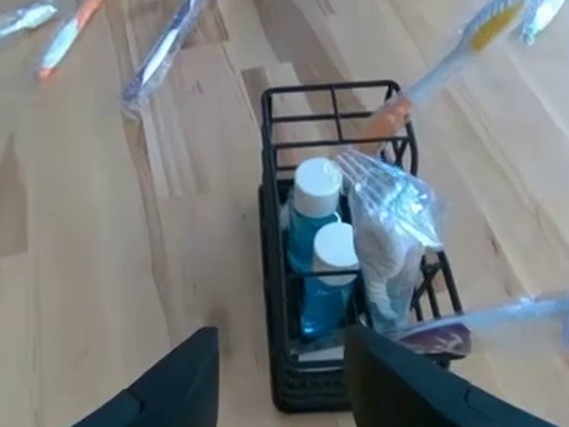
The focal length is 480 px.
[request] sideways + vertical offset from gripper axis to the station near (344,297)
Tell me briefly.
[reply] Move the gripper 4.0 centimeters right and 4.8 centimeters down.
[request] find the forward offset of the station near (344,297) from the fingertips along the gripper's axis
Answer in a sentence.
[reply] Projected onto the approach axis, the distance from the fingertips to the station near (344,297) comes to 12.5 centimeters.
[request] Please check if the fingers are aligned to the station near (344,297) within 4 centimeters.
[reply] no
